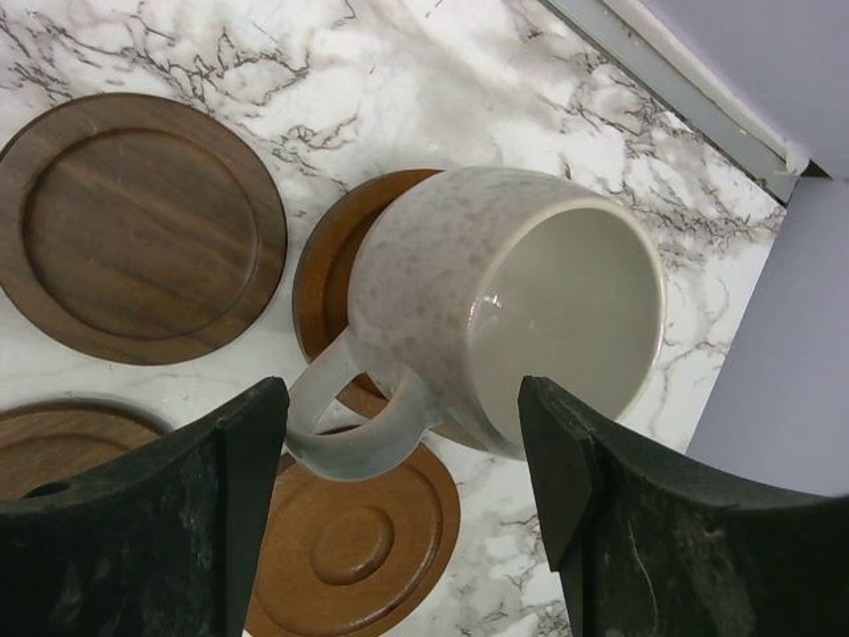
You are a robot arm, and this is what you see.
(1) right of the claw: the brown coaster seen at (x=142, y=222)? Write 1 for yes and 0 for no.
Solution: 0
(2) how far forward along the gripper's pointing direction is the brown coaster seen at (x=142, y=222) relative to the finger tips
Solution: 5.5 cm
